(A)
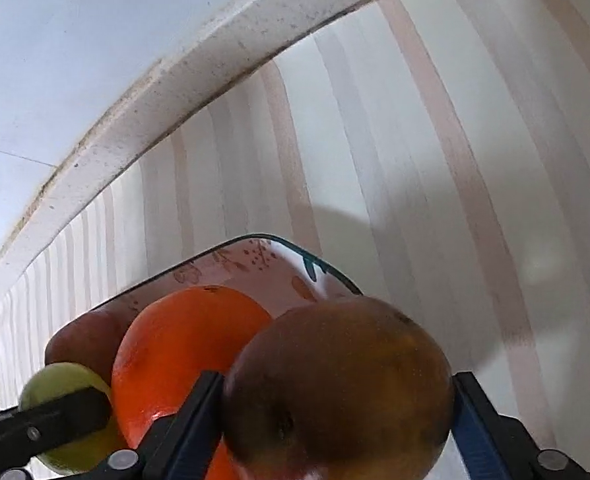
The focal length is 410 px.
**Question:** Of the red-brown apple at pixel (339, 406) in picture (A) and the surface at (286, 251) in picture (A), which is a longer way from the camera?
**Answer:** surface at (286, 251) in picture (A)

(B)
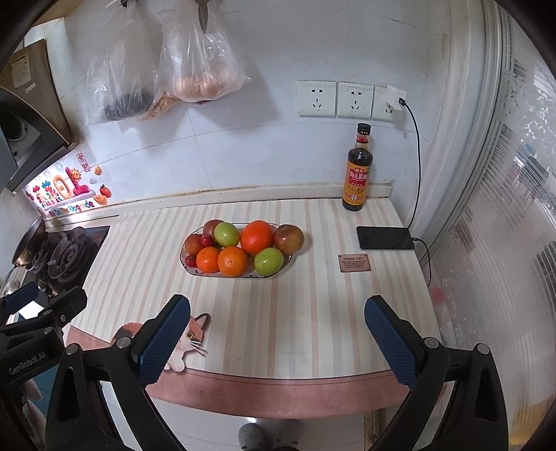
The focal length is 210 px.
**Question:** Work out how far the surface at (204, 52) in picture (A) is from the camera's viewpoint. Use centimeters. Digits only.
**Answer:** 23.0

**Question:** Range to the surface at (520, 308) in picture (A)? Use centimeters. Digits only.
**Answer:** 13.9

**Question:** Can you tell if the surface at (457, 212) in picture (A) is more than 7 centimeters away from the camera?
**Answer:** yes

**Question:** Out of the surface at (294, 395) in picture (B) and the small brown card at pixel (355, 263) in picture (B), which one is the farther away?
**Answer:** small brown card at pixel (355, 263) in picture (B)

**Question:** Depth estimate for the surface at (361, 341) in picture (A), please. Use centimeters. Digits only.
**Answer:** 8.6

